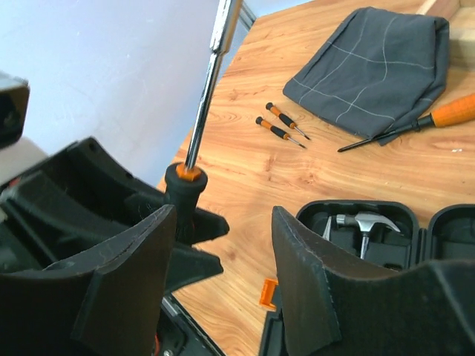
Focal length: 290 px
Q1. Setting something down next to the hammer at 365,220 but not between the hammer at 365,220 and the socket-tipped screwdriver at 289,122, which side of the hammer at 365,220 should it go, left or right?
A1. right

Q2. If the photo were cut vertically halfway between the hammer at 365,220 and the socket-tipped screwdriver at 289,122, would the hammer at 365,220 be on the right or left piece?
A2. right

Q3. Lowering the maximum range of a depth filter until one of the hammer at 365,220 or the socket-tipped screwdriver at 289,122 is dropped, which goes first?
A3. the socket-tipped screwdriver

